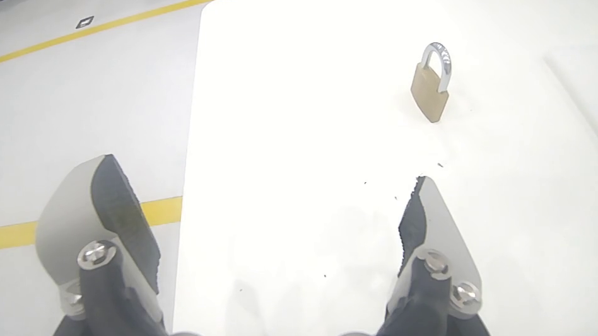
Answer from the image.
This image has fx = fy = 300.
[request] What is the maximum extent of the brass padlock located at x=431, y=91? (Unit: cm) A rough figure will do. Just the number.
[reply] 6
